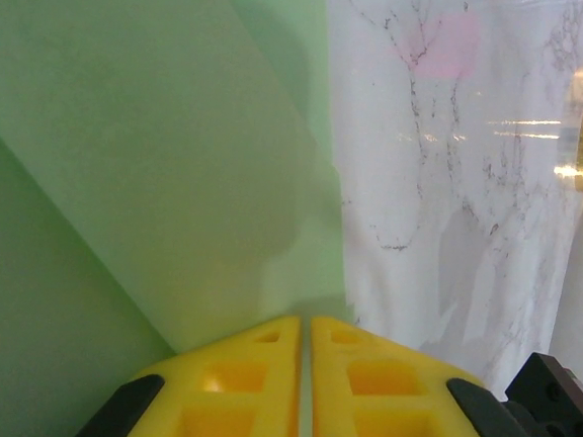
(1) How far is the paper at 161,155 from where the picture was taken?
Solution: 6.6 centimetres
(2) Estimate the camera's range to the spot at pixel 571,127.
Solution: 37.2 centimetres
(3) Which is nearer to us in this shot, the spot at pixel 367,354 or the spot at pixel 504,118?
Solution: the spot at pixel 367,354
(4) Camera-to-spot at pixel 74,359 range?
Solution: 6.2 centimetres
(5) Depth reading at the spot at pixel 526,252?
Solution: 30.9 centimetres
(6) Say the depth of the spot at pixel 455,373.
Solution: 6.5 centimetres
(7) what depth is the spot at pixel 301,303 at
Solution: 10.1 centimetres
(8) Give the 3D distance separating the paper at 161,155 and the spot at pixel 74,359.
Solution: 3.5 centimetres
